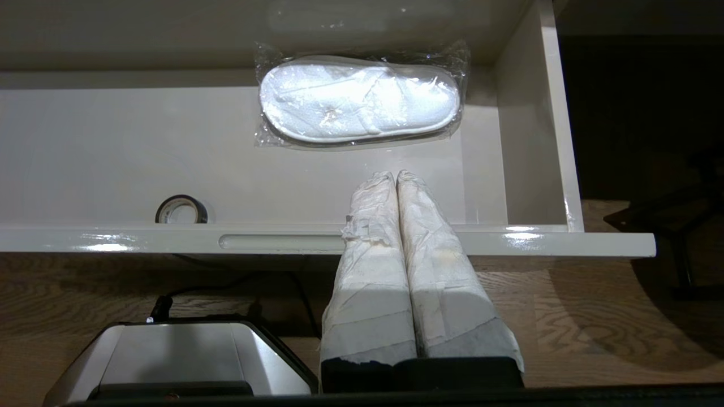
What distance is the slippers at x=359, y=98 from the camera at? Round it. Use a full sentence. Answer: The slippers at x=359, y=98 has a depth from the camera of 50 centimeters.
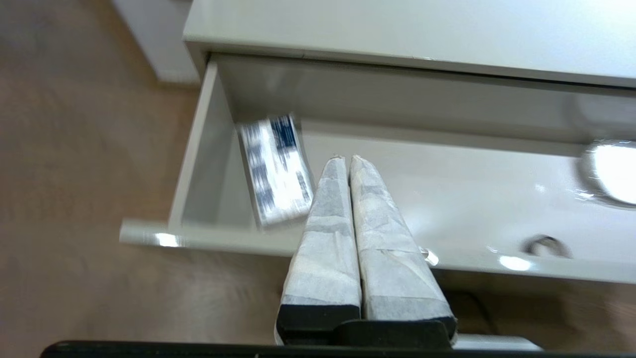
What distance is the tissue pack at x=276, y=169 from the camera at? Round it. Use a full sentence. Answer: The tissue pack at x=276, y=169 has a depth from the camera of 57 centimeters.
